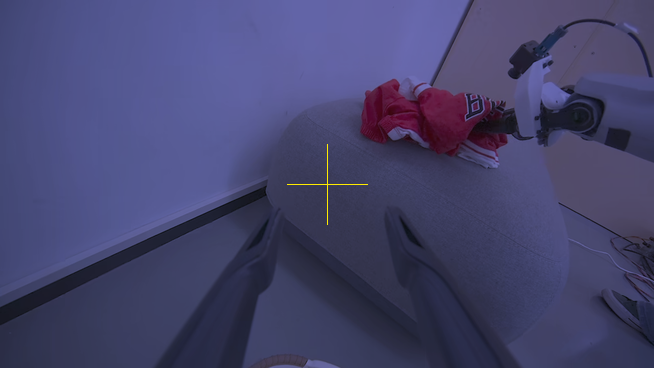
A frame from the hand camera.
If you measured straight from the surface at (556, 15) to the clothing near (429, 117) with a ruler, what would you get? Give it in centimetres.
137.5 cm
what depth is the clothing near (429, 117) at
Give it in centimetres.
38.0 cm
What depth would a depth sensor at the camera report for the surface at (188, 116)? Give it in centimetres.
43.1 cm
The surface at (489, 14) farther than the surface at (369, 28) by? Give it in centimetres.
51.5 cm
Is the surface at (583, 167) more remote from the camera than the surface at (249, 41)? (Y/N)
Y
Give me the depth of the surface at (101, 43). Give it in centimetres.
28.6 cm
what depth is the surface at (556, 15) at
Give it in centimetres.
108.9 cm
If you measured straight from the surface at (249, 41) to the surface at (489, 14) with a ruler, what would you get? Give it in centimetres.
141.8 cm
